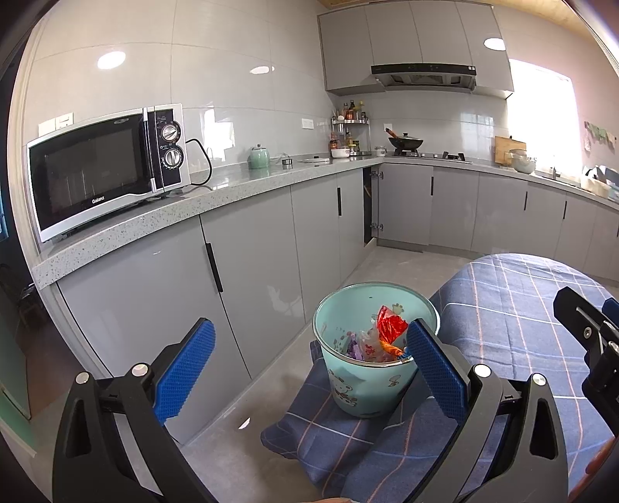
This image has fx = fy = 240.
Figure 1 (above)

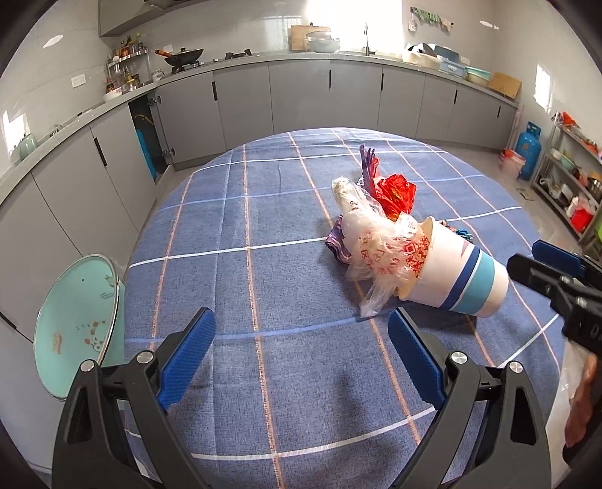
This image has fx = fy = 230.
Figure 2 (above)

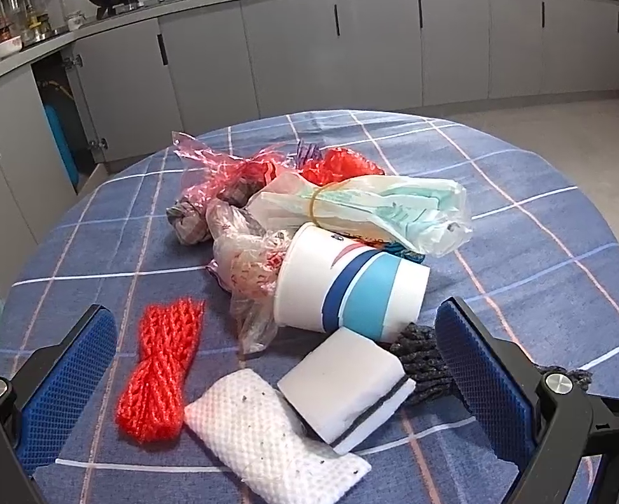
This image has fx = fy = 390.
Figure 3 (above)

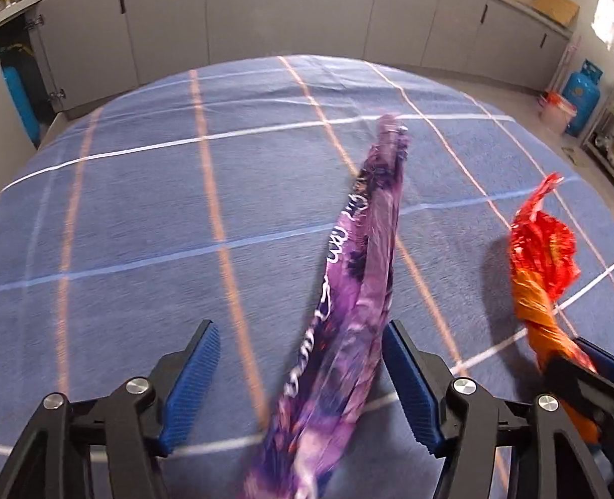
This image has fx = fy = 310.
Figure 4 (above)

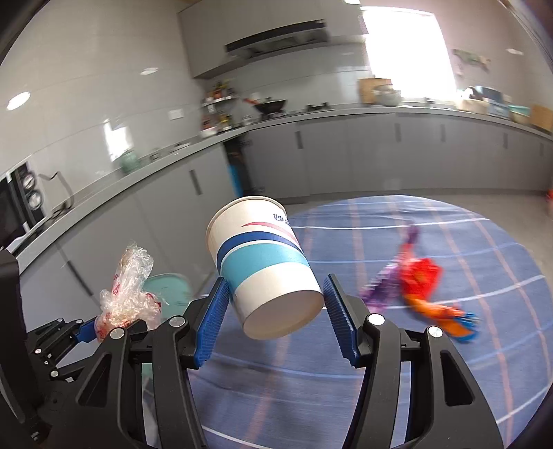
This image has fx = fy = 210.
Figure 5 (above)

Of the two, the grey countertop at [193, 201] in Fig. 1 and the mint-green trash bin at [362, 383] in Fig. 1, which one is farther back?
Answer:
The grey countertop
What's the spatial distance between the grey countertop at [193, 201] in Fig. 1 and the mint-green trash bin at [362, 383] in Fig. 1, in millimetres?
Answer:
508 mm
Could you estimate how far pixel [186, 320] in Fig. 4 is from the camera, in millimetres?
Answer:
126 mm
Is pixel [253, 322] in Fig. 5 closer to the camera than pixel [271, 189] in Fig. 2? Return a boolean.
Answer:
True
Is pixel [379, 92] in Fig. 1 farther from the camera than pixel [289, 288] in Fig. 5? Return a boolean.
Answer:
True
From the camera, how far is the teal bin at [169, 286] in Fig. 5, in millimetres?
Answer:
418 mm
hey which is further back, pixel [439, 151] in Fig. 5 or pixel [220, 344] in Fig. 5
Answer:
Pixel [439, 151] in Fig. 5
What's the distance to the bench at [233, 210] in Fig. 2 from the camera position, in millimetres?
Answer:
266 mm
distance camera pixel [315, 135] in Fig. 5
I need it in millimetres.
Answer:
1552 mm
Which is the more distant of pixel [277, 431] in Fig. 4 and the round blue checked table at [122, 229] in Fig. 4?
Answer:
The round blue checked table at [122, 229] in Fig. 4
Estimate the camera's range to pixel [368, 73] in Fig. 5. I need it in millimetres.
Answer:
1544 mm
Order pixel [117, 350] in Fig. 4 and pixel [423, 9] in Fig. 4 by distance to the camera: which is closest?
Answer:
Pixel [117, 350] in Fig. 4
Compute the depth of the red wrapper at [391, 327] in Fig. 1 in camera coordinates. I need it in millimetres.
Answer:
441 mm
